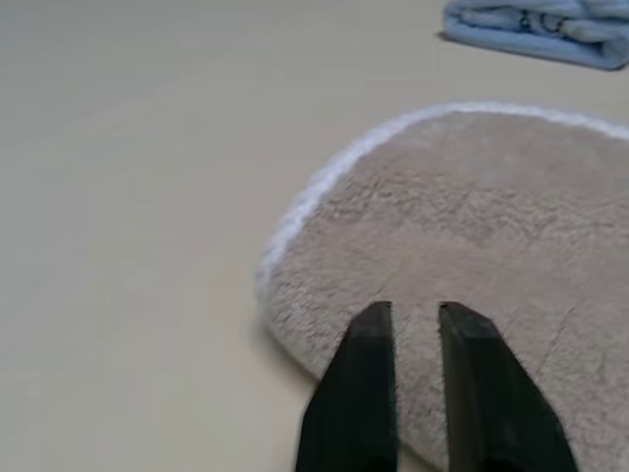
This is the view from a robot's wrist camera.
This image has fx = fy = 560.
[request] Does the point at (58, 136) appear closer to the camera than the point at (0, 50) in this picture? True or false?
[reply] True
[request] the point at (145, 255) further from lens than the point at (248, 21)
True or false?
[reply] False
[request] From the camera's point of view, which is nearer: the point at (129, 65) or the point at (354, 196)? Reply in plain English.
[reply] The point at (354, 196) is nearer.
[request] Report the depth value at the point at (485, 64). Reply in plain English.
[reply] The point at (485, 64) sits about 409 mm away.
